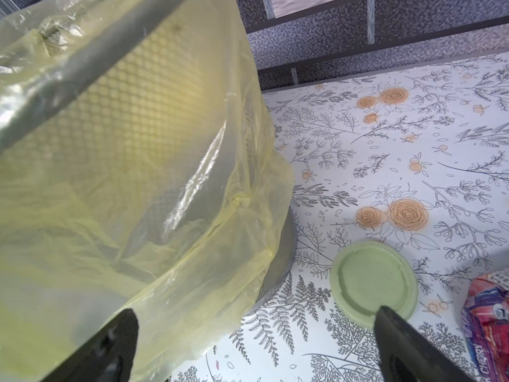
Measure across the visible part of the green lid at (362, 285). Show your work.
True size ≈ 8.0 cm
Edge pixels: (331, 295), (412, 271)
Size in the image = √((412 - 331)² + (295 - 271)²) = 84 px
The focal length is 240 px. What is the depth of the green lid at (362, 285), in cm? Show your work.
Depth = focal length × true size / size in the image = 240 × 8.0 / 84 = 22.9 cm
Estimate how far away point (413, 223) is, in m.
0.271
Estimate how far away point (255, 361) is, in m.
0.251
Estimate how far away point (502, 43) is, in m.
0.392
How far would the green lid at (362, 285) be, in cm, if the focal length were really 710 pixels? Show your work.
Depth = focal length × true size / size in the image = 710 × 8.0 / 84 = 67.6 cm
